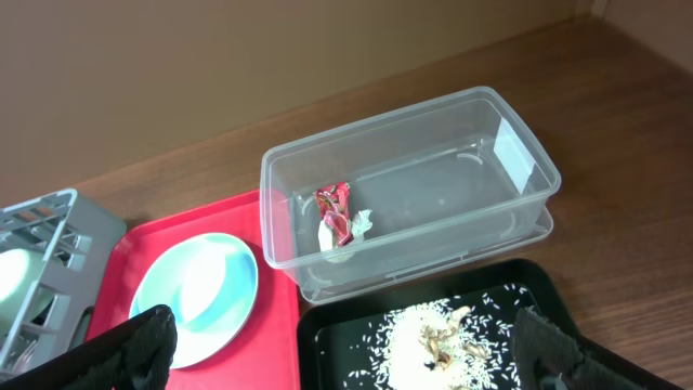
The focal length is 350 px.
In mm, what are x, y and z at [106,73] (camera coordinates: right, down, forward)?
(-386, -197, 568)

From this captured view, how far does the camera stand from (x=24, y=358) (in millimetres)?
408

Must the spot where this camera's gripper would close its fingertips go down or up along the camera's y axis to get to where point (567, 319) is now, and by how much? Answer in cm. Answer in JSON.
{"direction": "down", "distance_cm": 8.2}

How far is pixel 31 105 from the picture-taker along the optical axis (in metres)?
0.58

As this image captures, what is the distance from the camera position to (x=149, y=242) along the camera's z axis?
22.05 inches

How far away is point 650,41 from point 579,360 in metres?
0.74

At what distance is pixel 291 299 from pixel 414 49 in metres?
0.49

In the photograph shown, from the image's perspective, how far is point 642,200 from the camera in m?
0.42

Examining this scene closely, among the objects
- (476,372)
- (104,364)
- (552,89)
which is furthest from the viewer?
(552,89)

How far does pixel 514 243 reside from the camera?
41.8 cm

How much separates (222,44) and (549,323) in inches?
24.29

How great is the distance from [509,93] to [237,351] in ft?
1.84

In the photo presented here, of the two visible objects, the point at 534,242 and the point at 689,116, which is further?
the point at 689,116

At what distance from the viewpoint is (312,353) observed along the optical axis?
1.281ft

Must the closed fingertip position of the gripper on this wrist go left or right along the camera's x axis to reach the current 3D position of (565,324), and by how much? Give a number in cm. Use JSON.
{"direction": "right", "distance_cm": 20.8}

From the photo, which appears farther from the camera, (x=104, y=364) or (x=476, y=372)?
(x=476, y=372)

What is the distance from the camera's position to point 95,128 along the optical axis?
635mm

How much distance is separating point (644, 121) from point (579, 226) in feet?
0.69

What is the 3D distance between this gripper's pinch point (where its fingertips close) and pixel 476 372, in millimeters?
317

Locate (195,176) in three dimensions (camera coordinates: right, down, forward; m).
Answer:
(-0.269, -0.032, 0.638)

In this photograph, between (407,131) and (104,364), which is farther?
(407,131)

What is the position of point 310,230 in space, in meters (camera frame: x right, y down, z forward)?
(-0.046, 0.052, 0.497)

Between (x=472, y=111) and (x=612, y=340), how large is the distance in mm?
299

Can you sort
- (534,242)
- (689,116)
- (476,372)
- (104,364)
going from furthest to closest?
(689,116) → (534,242) → (476,372) → (104,364)

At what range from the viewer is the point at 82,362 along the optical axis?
6.3cm

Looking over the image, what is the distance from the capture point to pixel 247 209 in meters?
0.55

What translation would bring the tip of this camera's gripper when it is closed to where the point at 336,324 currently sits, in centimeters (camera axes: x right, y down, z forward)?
(-0.8, 11.7, 31.4)
